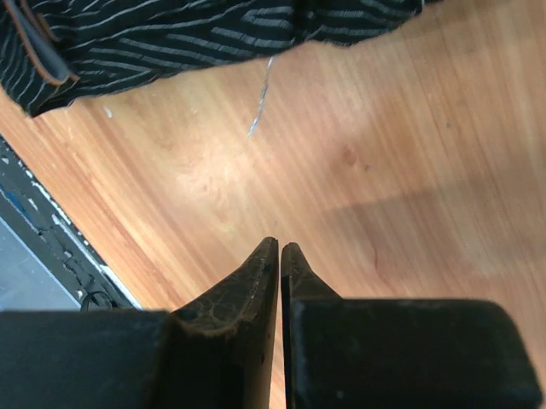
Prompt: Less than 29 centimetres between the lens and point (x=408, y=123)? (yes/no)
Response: yes

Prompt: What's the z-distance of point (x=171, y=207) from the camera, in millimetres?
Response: 230

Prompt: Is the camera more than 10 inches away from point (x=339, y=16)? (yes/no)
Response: no

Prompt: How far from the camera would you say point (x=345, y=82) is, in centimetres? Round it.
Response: 13

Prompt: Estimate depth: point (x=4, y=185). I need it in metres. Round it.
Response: 0.34

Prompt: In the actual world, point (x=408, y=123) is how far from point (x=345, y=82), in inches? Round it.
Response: 1

